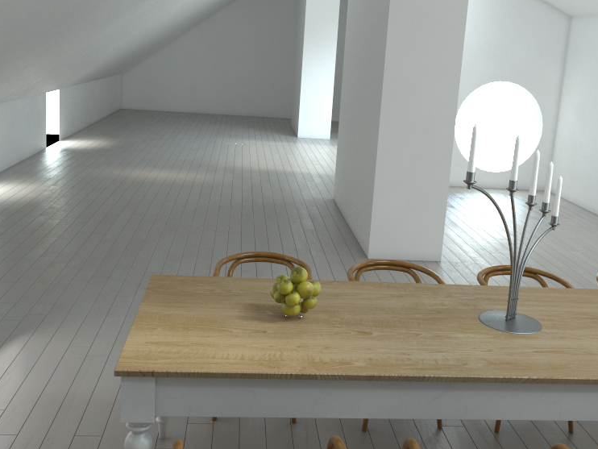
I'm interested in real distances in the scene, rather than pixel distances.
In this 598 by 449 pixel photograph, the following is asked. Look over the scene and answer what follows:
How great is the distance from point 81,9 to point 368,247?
3490 millimetres

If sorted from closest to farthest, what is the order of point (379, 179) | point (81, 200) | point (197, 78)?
point (379, 179) → point (81, 200) → point (197, 78)

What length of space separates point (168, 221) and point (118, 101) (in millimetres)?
11724

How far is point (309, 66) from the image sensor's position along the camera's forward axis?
14996mm

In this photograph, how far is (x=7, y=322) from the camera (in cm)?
477

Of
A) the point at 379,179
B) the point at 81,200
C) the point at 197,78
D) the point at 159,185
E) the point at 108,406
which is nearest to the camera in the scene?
the point at 108,406

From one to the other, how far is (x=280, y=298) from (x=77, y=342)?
213 cm

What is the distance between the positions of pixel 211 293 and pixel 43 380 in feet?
4.67

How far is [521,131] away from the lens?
58.1 feet

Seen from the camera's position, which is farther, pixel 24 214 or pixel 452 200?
pixel 452 200

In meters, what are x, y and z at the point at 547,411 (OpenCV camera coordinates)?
(0.91, 0.69, 2.63)

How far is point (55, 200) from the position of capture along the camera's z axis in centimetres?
823

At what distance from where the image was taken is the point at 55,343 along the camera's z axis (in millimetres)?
4492

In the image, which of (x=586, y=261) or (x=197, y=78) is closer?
(x=586, y=261)

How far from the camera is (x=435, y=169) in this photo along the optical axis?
21.5 feet

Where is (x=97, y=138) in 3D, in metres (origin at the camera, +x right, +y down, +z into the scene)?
(-3.73, -1.60, 13.28)

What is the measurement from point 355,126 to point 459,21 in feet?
6.04

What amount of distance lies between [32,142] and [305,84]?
609 centimetres

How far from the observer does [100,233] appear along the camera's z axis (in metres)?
6.99

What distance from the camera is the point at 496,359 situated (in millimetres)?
2679

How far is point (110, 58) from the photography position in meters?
12.8

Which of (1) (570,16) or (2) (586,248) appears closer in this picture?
(2) (586,248)

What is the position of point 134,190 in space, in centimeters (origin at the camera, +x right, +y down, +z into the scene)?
(-205, -43, 901)
